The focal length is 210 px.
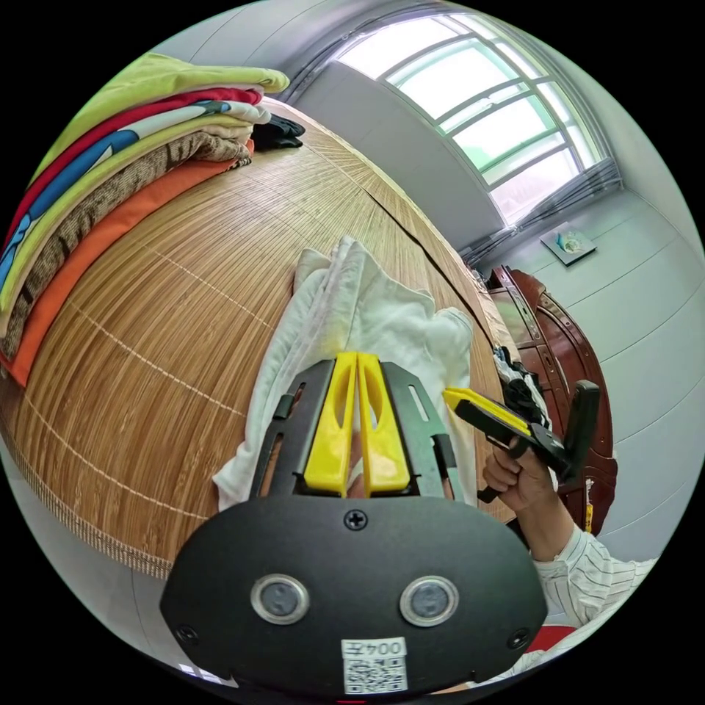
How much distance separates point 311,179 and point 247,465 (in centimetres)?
88.9

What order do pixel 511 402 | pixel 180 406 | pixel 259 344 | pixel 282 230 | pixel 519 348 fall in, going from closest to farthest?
1. pixel 180 406
2. pixel 259 344
3. pixel 282 230
4. pixel 511 402
5. pixel 519 348

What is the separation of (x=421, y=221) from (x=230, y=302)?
2231 mm

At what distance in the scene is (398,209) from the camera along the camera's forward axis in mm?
1299

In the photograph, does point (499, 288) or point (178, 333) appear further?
point (499, 288)

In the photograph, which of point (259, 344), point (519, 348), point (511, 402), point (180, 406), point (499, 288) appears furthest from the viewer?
point (499, 288)

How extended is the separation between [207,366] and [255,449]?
0.112 metres

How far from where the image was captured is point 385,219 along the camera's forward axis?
3.132 ft

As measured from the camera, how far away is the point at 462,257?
3652 millimetres

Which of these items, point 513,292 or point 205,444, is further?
point 513,292

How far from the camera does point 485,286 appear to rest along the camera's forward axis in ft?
10.461

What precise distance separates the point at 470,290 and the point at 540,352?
4.428ft

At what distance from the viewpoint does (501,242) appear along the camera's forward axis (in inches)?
130.31

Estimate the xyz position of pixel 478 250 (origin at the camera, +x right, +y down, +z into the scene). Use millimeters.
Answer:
(2585, -2276, 3511)

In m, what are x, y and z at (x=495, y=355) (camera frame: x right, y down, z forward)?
(1.235, -0.039, 1.572)

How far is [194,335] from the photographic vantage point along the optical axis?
0.683 ft

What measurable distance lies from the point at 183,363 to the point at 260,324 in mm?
121

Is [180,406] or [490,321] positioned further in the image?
[490,321]

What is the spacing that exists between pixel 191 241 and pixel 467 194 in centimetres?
442.6

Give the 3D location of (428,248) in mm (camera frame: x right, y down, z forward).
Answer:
(529, -790, 1303)

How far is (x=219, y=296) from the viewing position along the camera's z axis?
0.248m

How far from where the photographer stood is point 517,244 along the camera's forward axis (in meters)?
3.260

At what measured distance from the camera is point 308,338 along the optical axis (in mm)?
283
